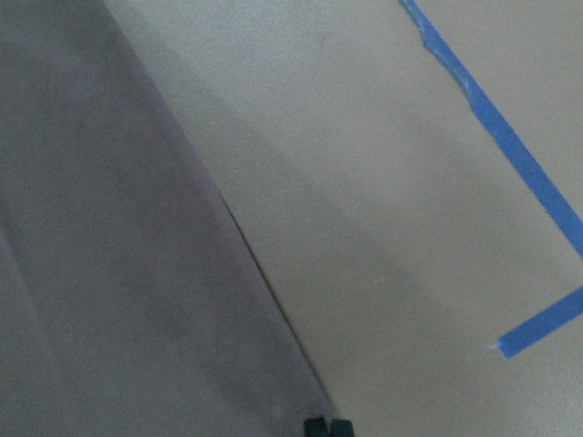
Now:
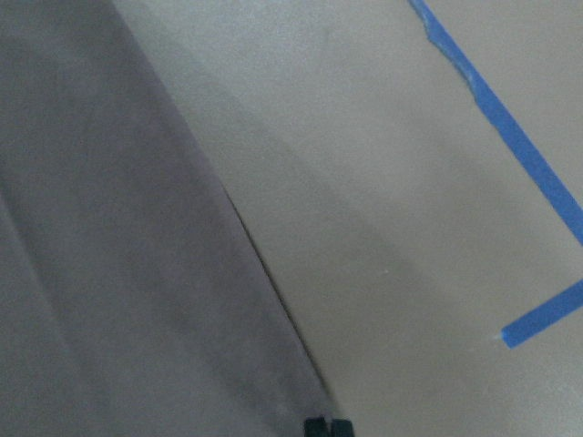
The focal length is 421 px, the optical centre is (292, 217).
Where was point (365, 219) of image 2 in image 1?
[361, 227]
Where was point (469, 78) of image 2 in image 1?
[465, 85]
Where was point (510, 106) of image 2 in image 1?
[506, 113]
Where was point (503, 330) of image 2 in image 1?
[500, 339]
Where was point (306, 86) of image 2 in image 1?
[301, 93]
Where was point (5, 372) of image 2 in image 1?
out of view
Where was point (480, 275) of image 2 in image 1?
[477, 284]
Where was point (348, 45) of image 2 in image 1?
[343, 51]
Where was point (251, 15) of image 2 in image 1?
[246, 22]
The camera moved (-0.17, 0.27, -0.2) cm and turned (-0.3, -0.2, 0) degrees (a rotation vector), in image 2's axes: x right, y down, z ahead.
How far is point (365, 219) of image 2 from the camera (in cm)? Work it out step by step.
Match in image 1: (361, 227)
Lens distortion: small
Without the rotation = (361, 227) rotated by (0.3, 0.2, 0) degrees = (363, 225)
Shift in y = 225 − 219 = 6 px, too small to triangulate
Depth ≈ 21.4 cm
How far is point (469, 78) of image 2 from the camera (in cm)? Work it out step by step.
Match in image 1: (465, 85)
Lens distortion: small
Without the rotation = (465, 85) rotated by (0.3, 0.2, 0) degrees = (467, 82)
Shift in y = 82 − 78 = 4 px, too small to triangulate
Depth ≈ 21.2 cm
